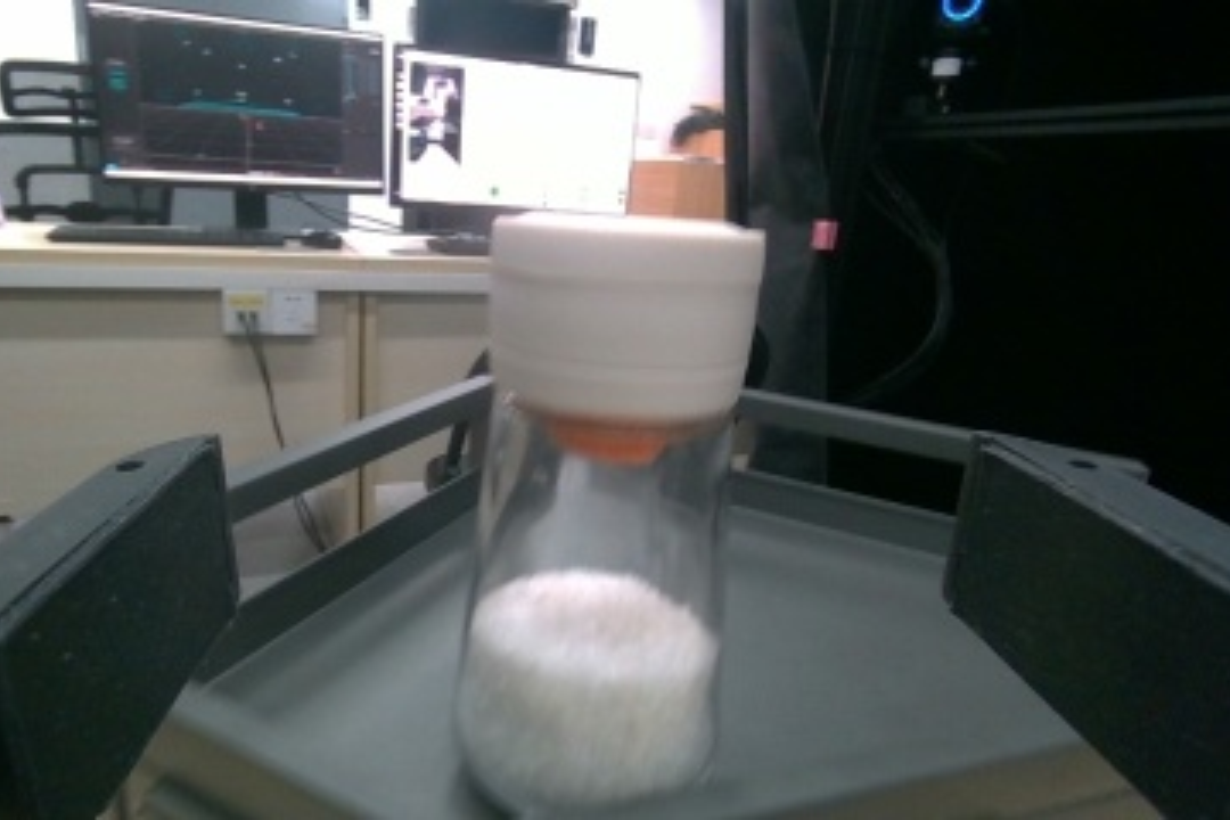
Someone told to hand over the left one of the white lid and the monitor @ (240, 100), as seen in this photo, gives the white lid. Was that wrong? Answer: yes
Counting items across the picture from one side, which side, left or right, should you count from for the monitor to be counted after the white lid? Answer: right
Starting at the camera, which would the arm touch after the shorter straight move, the white lid or the monitor? Answer: the white lid
